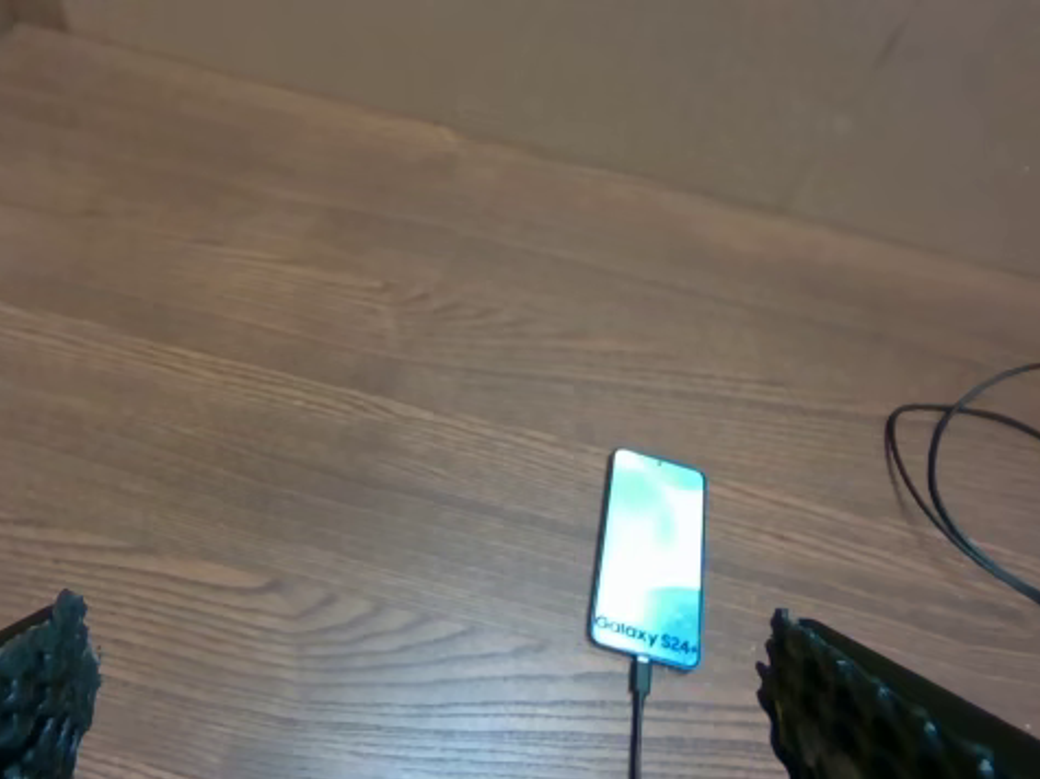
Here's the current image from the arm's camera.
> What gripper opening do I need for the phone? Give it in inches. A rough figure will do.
3 inches.
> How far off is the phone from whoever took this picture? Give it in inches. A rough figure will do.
19 inches.
